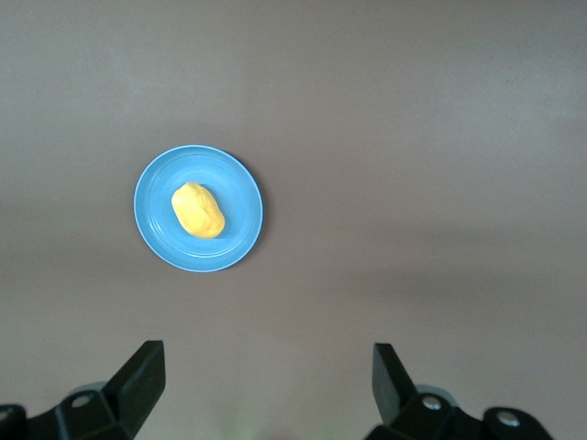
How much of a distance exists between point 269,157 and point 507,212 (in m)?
0.38

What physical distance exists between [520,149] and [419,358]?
0.38 meters

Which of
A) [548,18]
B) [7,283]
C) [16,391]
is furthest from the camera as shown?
[16,391]

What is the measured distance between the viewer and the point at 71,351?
62.4cm

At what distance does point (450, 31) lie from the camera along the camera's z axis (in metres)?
0.51

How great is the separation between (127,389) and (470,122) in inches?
22.11

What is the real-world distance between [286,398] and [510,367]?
1.290 feet

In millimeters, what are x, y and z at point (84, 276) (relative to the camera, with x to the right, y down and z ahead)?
(-357, 93, 596)

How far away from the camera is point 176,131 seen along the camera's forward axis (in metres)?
0.54

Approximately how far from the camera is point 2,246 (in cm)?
58.7

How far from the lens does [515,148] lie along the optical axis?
0.54 m

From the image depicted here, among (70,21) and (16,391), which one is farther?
(16,391)

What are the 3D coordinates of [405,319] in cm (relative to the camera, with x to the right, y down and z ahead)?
(18.5, 16.5, 59.5)

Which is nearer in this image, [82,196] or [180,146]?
[180,146]

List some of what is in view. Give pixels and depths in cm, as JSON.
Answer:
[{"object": "plate", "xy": [240, 206], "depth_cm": 55.5}, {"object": "potato", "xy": [199, 209], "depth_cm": 51.4}]

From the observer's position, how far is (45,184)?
0.56 m

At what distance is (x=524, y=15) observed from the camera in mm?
500

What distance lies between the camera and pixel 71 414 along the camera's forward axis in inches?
3.93
